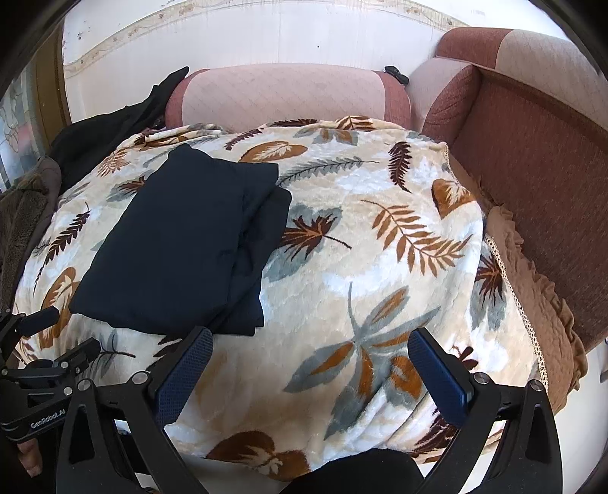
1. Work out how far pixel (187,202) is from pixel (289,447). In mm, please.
The distance is about 274 millimetres.
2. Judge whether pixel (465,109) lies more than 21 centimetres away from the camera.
Yes.
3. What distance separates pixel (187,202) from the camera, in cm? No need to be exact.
The depth is 24 centimetres.
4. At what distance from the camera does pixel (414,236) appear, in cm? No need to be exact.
I'd say 31 centimetres.
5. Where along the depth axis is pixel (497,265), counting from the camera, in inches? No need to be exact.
Close to 10 inches.
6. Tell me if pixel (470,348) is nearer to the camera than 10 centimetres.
No.
